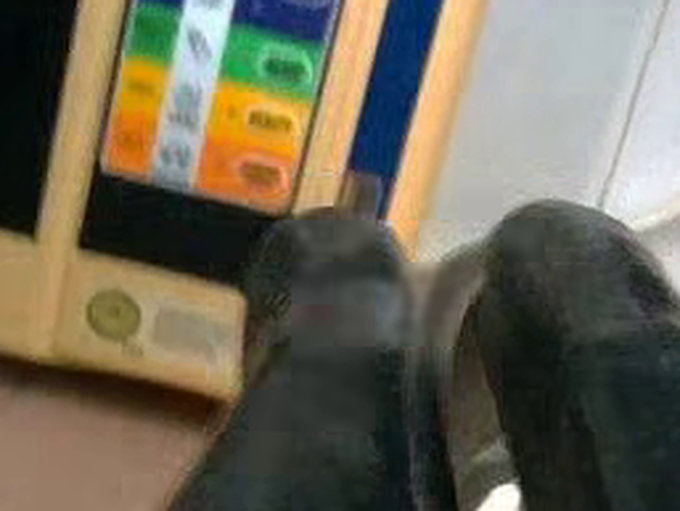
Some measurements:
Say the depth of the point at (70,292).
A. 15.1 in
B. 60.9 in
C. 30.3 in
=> A
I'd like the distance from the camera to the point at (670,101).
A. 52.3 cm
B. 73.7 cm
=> A
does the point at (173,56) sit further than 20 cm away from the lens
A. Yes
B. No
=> A
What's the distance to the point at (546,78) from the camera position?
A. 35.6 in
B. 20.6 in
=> B
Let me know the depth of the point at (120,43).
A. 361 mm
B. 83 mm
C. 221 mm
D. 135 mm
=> A
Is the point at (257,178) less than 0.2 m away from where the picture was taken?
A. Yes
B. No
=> B
